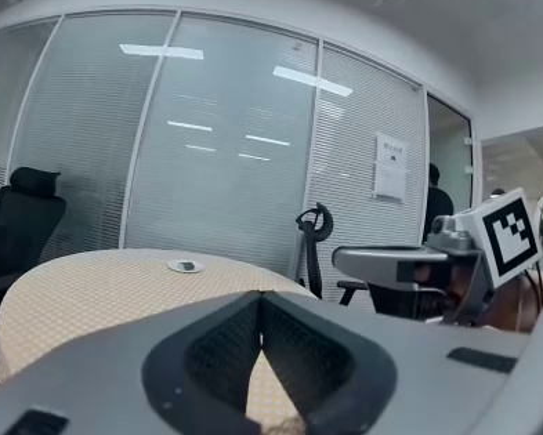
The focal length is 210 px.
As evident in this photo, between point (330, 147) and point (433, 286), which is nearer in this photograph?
point (433, 286)

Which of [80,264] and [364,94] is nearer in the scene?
[80,264]

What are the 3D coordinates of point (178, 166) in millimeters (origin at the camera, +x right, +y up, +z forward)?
(-545, 296, 1127)

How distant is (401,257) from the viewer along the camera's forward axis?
0.169m

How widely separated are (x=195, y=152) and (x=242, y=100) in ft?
1.481

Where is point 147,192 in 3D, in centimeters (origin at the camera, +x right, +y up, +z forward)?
(-73.3, 13.5, 109.7)

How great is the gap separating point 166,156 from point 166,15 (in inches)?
43.17

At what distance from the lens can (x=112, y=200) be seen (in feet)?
3.450

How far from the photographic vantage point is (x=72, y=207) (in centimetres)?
98.3

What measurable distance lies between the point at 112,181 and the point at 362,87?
189.0 cm

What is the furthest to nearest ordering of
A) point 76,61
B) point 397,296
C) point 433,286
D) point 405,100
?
point 405,100, point 76,61, point 397,296, point 433,286

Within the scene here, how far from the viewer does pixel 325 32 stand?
125.3 centimetres

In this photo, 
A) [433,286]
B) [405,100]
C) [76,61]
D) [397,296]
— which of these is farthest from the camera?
[405,100]

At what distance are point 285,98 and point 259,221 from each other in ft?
2.708

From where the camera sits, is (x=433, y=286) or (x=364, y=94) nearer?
(x=433, y=286)

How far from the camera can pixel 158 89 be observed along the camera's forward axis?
1.037 metres

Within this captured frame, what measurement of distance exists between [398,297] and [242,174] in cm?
111.9

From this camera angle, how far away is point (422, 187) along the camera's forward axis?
1577 millimetres

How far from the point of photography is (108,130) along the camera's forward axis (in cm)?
99.2

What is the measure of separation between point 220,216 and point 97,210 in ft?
2.555

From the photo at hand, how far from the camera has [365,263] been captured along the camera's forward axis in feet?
0.586

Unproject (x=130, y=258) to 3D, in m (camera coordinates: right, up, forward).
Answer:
(-0.598, -0.193, 0.781)

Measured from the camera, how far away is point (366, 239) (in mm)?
1469
